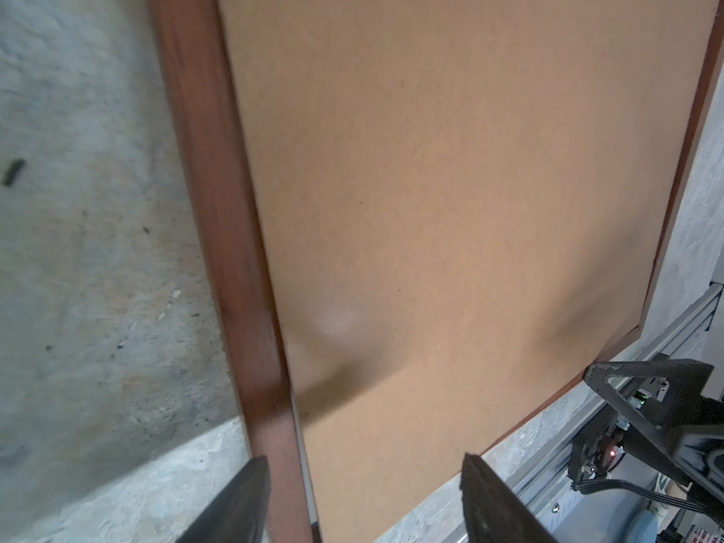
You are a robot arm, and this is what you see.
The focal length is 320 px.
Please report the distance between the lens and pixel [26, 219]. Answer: approx. 7.1 cm
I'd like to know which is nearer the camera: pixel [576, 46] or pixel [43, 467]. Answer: pixel [43, 467]
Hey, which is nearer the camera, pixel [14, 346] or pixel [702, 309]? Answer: pixel [14, 346]
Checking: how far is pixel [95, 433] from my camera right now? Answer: approx. 8.7 cm
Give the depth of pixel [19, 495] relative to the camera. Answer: approx. 8.1 cm
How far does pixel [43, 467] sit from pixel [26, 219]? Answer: approx. 6.1 cm
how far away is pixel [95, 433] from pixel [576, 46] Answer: approx. 21.1 cm
